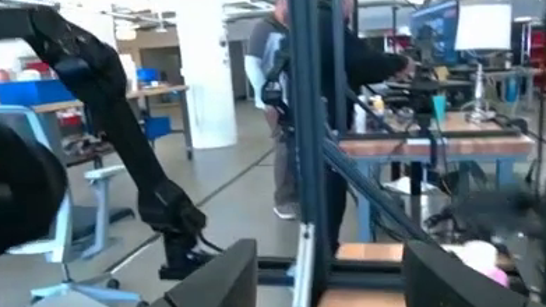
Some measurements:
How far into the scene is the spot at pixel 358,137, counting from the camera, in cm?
201.9 cm or so.
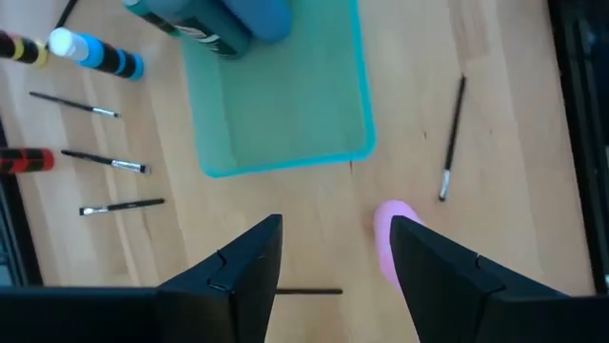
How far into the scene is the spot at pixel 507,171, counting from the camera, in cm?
33.9 cm or so.
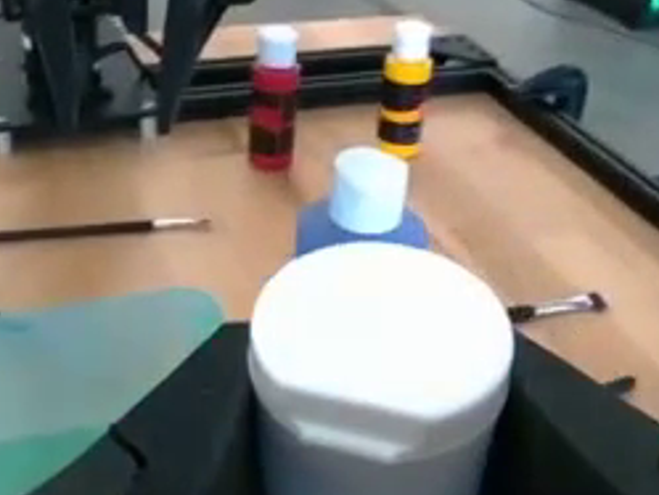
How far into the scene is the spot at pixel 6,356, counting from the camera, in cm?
37.1 cm or so.
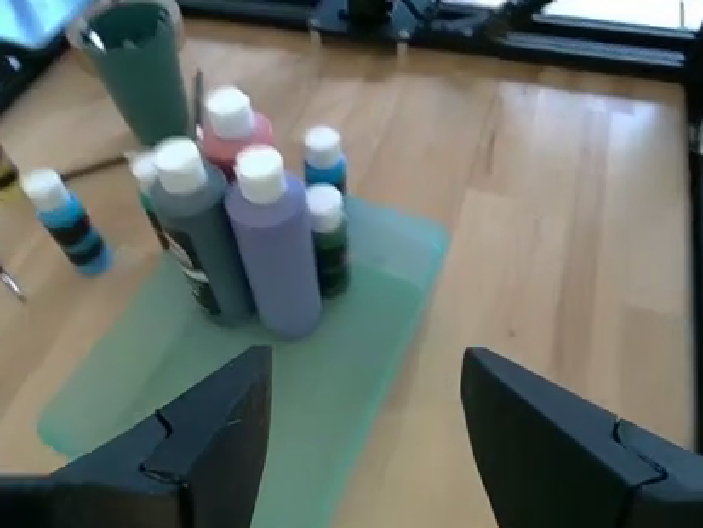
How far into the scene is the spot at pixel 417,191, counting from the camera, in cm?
51.9 cm or so.
